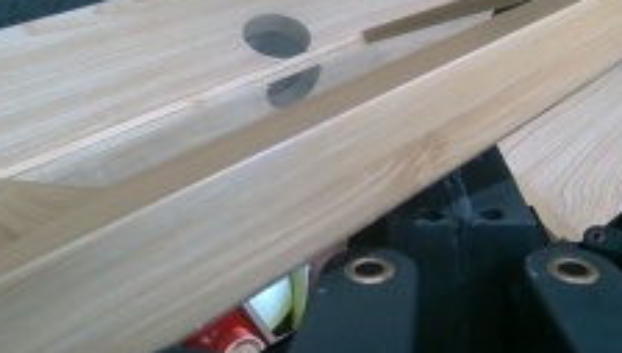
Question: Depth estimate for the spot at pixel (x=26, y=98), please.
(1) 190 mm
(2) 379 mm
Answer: (2)

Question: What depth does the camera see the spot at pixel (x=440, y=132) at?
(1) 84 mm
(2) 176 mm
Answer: (1)

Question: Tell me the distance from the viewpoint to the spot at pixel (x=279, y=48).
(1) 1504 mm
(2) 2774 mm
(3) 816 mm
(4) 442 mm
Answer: (4)

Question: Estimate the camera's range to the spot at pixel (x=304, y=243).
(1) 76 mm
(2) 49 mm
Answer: (1)

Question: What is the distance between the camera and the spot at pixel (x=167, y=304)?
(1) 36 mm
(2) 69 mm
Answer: (2)

